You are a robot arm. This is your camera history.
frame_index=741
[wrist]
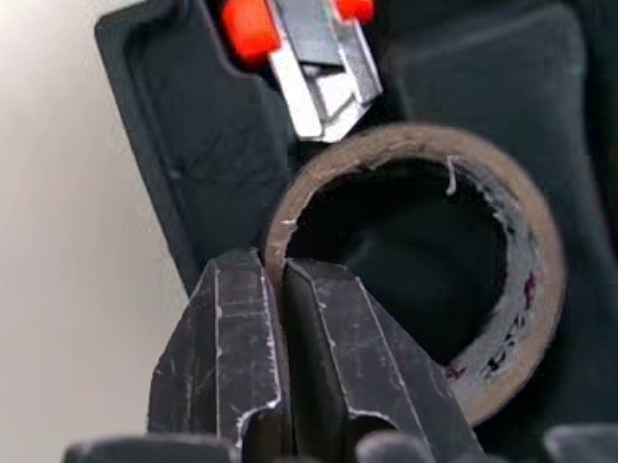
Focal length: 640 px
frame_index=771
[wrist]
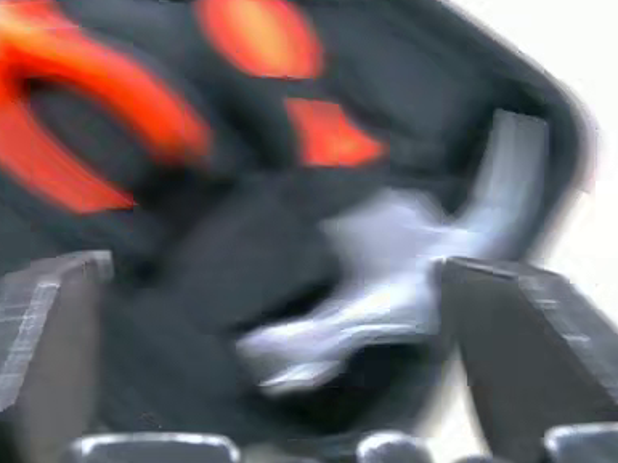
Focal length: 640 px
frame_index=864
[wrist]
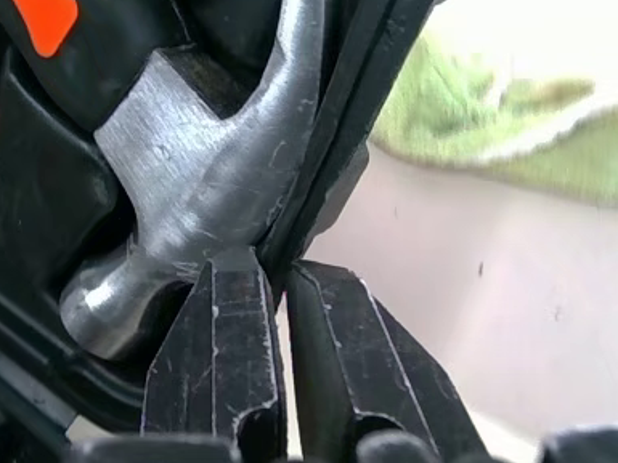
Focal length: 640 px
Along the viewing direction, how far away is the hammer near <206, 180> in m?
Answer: 0.107
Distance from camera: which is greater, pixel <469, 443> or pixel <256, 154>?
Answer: pixel <256, 154>
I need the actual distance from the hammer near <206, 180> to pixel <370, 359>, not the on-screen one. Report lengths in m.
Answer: 0.047
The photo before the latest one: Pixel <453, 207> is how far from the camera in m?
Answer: 0.182
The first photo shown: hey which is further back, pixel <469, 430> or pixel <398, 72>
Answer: pixel <398, 72>
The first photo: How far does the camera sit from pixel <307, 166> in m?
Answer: 0.107
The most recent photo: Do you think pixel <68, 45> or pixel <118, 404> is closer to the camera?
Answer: pixel <68, 45>
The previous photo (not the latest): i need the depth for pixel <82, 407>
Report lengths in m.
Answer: 0.079
